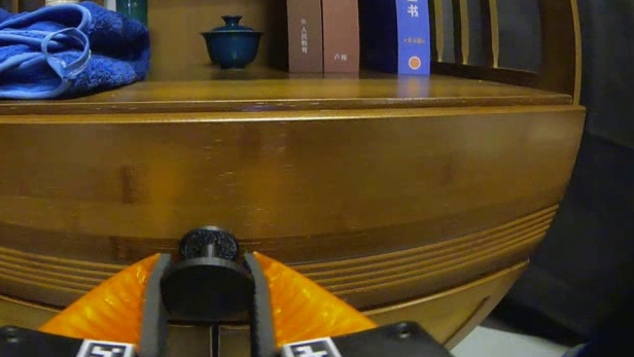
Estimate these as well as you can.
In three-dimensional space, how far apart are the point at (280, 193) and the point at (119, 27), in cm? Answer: 17.0
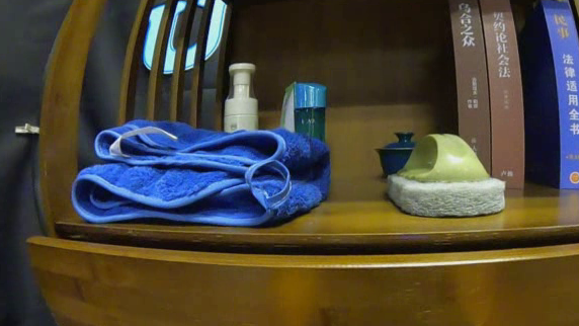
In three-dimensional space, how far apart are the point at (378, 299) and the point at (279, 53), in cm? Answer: 49.2
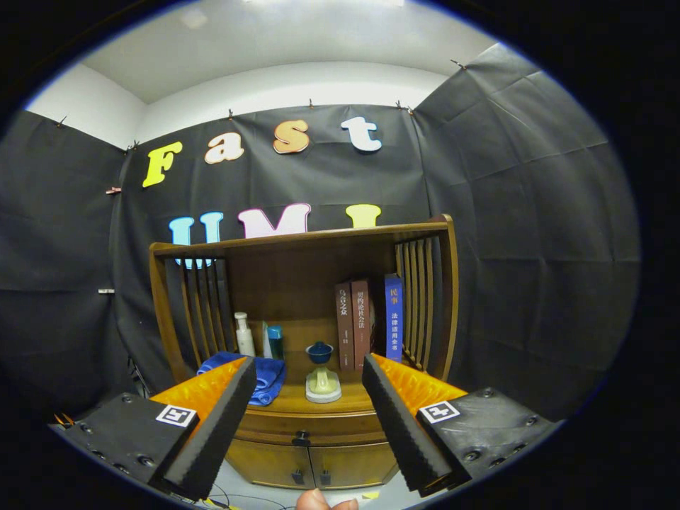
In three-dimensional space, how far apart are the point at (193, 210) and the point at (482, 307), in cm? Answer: 143.3
